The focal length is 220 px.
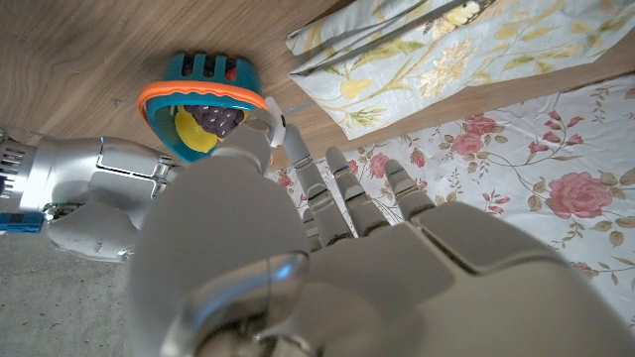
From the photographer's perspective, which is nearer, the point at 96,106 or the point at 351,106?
the point at 351,106

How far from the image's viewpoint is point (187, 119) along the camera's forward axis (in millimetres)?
349

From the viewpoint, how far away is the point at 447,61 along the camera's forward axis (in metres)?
0.280

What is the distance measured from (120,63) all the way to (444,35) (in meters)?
0.433

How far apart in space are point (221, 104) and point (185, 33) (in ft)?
0.333

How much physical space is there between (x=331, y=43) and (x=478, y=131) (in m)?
0.444

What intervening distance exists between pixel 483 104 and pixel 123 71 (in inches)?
26.81

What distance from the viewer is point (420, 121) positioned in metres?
0.538

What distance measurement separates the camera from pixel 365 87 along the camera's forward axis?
29.2 cm

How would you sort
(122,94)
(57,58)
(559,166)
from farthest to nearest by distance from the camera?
(559,166)
(122,94)
(57,58)

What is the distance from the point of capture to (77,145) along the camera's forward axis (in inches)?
7.81

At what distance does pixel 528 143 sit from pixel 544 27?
0.293 metres

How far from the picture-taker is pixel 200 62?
0.977ft

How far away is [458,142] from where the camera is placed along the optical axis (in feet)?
1.747

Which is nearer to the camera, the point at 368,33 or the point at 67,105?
the point at 368,33

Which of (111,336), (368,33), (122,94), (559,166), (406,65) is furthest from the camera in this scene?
(111,336)

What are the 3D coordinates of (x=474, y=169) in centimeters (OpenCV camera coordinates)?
(37.3, -3.0, 50.7)

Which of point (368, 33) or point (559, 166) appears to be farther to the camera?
point (559, 166)

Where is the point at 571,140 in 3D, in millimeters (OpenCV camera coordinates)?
(507, -77, 431)

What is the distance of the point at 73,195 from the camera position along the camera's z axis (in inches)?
7.82

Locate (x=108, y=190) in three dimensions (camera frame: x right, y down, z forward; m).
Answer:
(-0.198, 0.007, 0.214)

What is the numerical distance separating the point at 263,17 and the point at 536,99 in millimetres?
578

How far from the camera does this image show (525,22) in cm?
24.9
